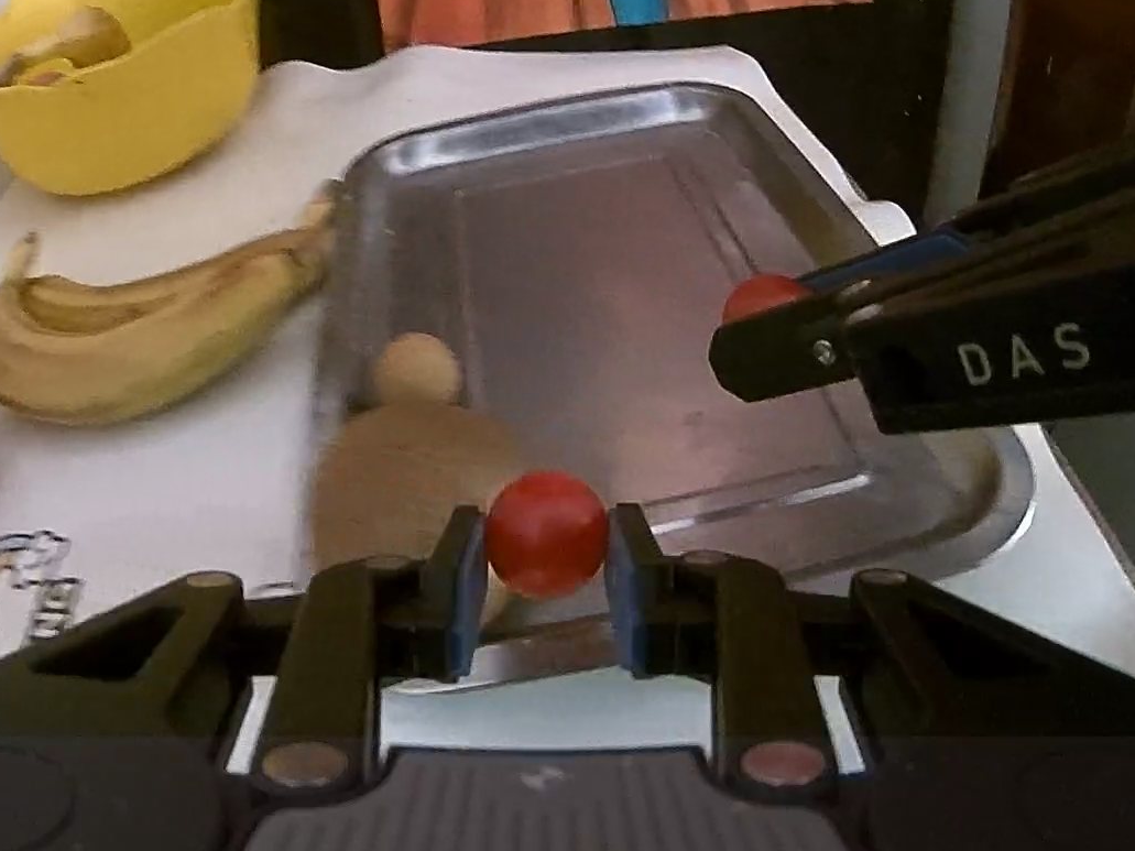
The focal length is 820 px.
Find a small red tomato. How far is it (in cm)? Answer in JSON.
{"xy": [546, 532], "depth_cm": 13.9}
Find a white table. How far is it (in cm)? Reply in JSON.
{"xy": [144, 513], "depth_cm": 23.8}
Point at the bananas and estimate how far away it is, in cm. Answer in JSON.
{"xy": [144, 326], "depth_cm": 25.8}
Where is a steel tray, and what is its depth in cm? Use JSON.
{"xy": [772, 139], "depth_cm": 35.8}
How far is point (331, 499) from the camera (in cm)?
19.1
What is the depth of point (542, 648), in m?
0.18
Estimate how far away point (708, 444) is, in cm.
24.6
